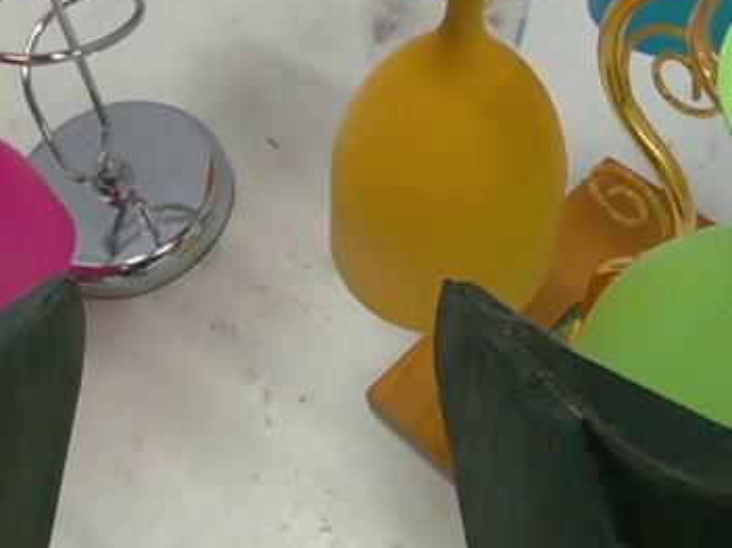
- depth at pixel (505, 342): 113 mm
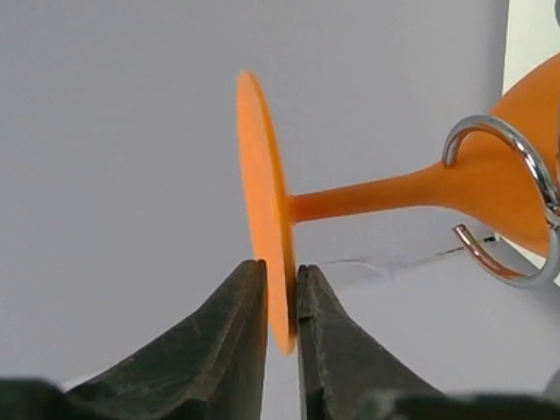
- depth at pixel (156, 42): 459 mm
